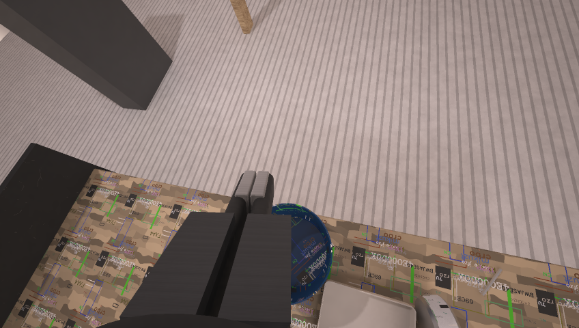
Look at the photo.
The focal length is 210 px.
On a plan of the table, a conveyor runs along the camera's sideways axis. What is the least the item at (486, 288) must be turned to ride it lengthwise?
roughly 44°
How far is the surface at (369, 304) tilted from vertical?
roughly 90°
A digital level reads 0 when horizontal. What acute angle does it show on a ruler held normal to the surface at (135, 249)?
roughly 90°
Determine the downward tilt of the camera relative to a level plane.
roughly 65°
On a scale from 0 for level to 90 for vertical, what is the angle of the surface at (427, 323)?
roughly 90°
